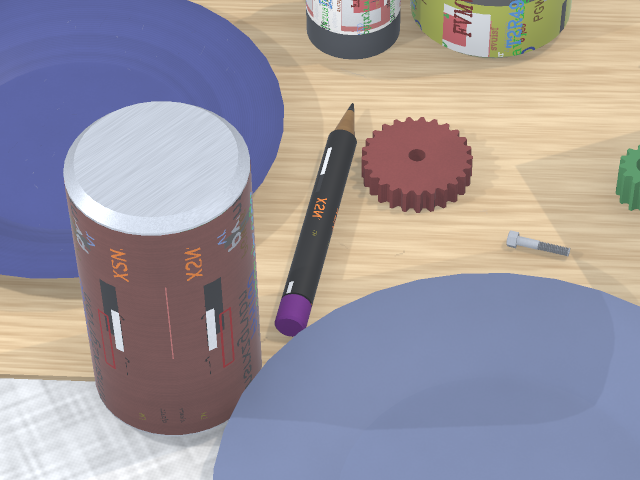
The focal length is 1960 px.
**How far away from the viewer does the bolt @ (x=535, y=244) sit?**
around 82 centimeters

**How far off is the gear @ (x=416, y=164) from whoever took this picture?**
around 84 centimeters

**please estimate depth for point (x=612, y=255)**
around 82 centimeters

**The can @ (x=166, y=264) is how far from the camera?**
around 68 centimeters

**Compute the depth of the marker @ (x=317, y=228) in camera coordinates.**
around 82 centimeters

